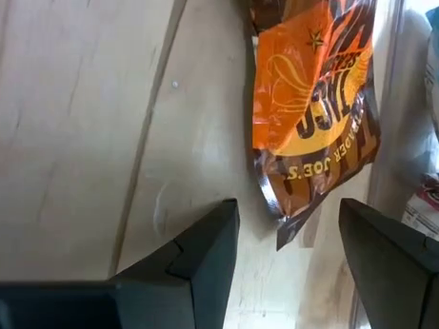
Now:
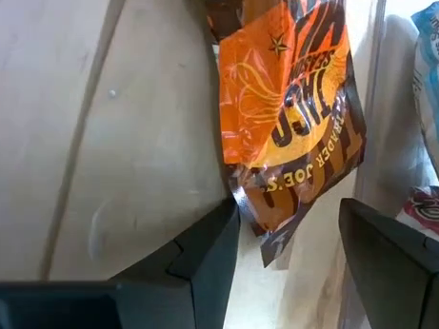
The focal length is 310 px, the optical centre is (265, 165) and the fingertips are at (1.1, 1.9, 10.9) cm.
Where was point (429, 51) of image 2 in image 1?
out of view
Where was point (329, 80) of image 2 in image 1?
[351, 81]
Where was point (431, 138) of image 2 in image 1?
out of view
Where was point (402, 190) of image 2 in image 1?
[414, 176]
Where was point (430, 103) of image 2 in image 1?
out of view
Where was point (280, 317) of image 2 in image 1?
[305, 290]
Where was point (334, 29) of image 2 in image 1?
[363, 32]
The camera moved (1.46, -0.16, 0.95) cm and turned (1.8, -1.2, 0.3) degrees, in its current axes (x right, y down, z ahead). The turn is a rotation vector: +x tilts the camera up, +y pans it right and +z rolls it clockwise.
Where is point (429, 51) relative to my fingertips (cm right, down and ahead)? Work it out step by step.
Same point in image 1: out of view, so can't triangulate
Depth by eye ≈ 13.5 cm
Right of the camera = (x − centre x) × depth ÷ focal length = (429 − 265) × 13.5 ÷ 310 = 7.1 cm
Down from the camera = (y − centre y) × depth ÷ focal length = (51 − 165) × 13.5 ÷ 310 = -5.0 cm
From the fingertips = (right, down, depth) − fingertips = (7.1, -5.0, 13.5) − (1.1, 1.9, 10.9) = (6.0, -6.9, 2.6) cm
Between the fingers? no
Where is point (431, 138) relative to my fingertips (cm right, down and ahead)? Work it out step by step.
Same point in image 1: out of view, so can't triangulate
Depth by eye ≈ 13.0 cm
Right of the camera = (x − centre x) × depth ÷ focal length = (431 − 265) × 13.0 ÷ 310 = 7.0 cm
Down from the camera = (y − centre y) × depth ÷ focal length = (138 − 165) × 13.0 ÷ 310 = -1.1 cm
From the fingertips = (right, down, depth) − fingertips = (7.0, -1.1, 13.0) − (1.1, 1.9, 10.9) = (5.9, -3.0, 2.1) cm
Between the fingers? no
